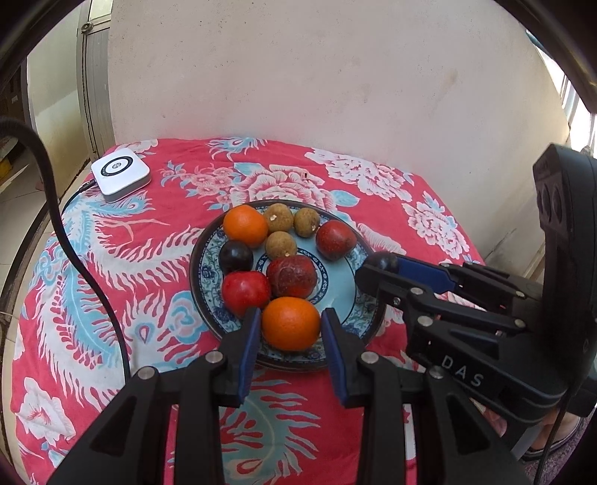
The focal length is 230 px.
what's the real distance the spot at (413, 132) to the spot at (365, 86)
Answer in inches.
around 5.1 in

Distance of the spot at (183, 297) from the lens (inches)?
around 5.7 in

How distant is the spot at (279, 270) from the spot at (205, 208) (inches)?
around 4.2 in

